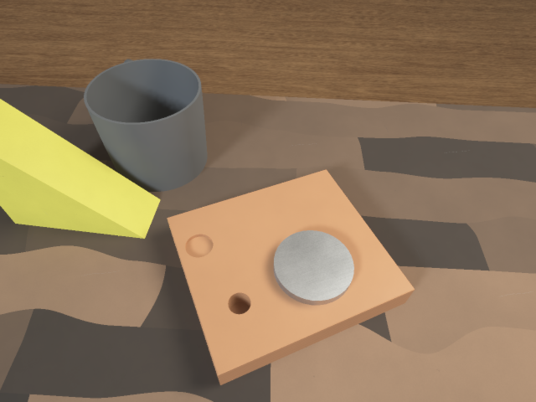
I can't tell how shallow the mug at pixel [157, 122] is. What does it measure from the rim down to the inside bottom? Approx. 7.2 centimeters
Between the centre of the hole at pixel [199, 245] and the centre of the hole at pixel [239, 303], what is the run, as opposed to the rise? Approx. 5.3 centimeters
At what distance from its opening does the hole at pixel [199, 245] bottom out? Approx. 0.3 centimeters
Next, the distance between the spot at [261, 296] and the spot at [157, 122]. Approx. 14.3 centimeters
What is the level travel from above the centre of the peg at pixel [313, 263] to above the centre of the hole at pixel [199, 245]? Approx. 8.2 centimeters
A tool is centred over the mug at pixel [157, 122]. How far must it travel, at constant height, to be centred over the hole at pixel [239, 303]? Approx. 17.5 centimeters
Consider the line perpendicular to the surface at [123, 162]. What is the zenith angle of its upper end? Approx. 87°
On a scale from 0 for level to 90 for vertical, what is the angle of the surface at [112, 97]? Approx. 88°
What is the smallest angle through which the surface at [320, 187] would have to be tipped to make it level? Approx. 0°
